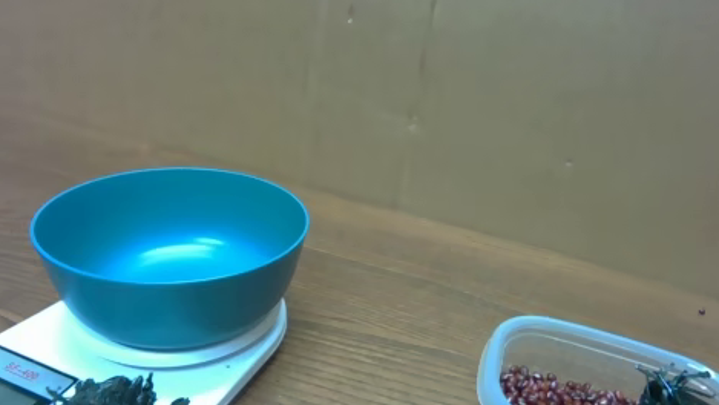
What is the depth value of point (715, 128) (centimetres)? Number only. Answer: 49.5
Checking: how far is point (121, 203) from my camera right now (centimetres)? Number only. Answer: 39.2
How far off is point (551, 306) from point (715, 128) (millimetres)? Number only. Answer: 258
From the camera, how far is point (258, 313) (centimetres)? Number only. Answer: 31.9
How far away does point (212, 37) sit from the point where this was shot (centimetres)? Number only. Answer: 68.0
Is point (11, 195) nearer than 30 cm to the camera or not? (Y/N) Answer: N
